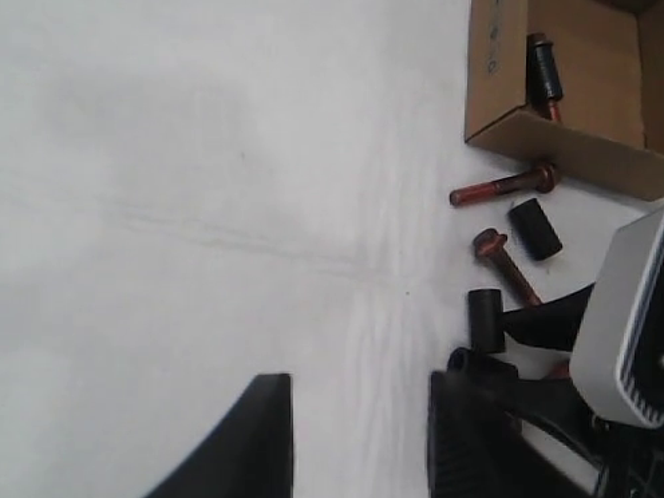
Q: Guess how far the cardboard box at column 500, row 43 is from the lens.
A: about 37.7 centimetres
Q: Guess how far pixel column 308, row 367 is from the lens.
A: about 31.8 centimetres
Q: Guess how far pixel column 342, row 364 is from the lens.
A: about 32.6 centimetres
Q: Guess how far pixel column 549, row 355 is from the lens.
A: about 37.4 centimetres
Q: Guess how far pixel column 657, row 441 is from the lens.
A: about 22.5 centimetres
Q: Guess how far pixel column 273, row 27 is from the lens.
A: about 35.7 centimetres
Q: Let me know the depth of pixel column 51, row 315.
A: about 28.0 centimetres
